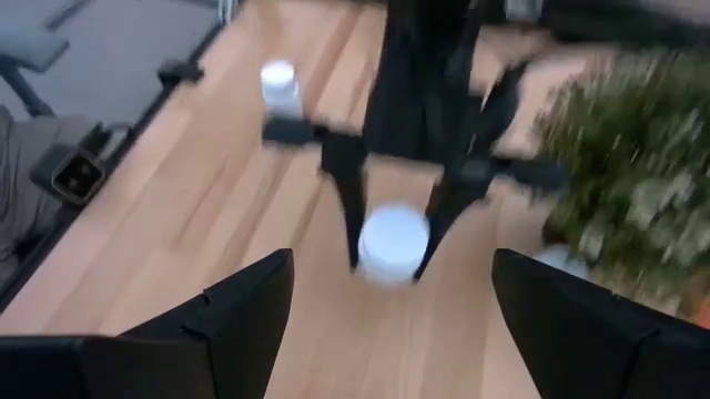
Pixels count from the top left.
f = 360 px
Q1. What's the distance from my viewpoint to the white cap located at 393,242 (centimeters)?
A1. 19.8 centimeters.

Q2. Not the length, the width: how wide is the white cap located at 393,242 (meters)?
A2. 0.035 meters.

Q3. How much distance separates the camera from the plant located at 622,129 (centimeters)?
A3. 21.3 centimeters.

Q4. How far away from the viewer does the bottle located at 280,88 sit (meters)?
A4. 0.374 meters.

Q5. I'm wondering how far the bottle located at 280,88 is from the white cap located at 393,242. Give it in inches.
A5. 9.7 inches.

